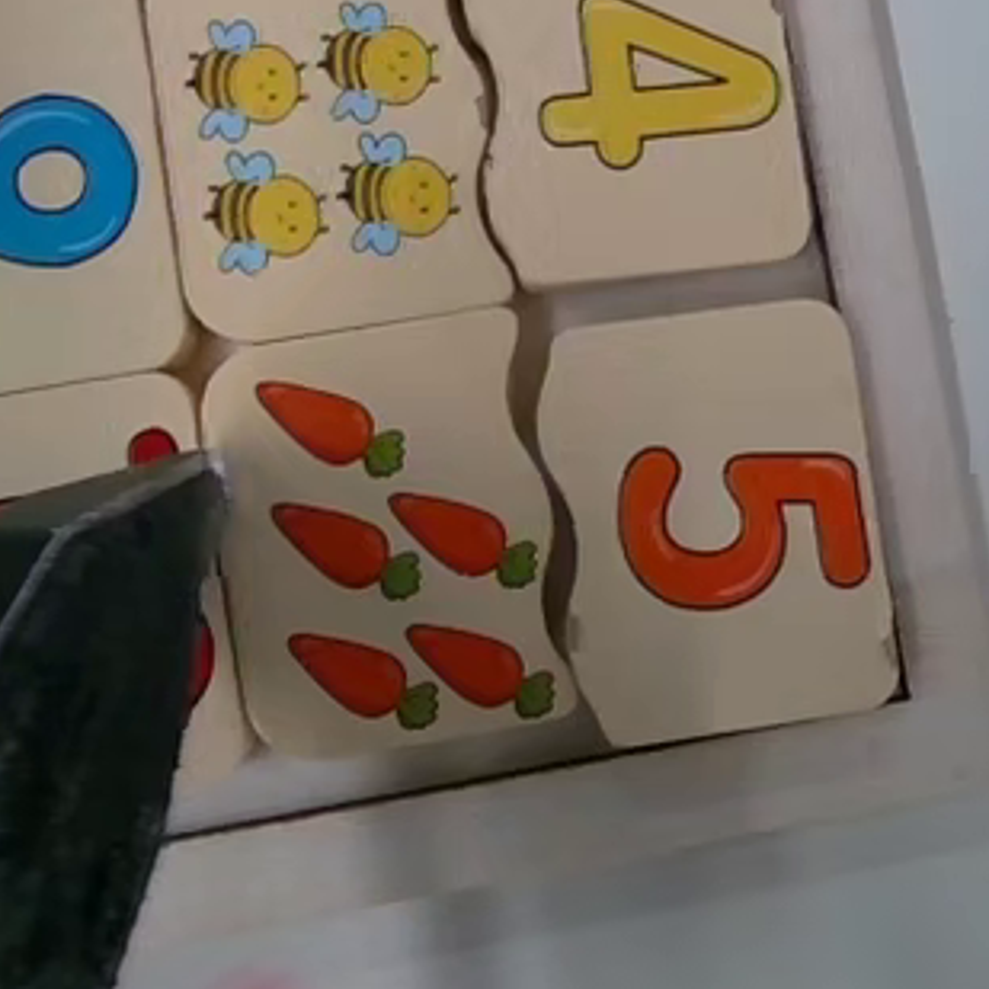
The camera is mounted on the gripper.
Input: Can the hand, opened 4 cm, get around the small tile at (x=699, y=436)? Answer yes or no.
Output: Yes
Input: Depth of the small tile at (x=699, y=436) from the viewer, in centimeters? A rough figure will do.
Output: 11 cm
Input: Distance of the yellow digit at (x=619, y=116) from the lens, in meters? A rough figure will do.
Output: 0.11 m
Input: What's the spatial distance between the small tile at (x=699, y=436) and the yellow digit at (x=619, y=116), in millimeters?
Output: 29 mm
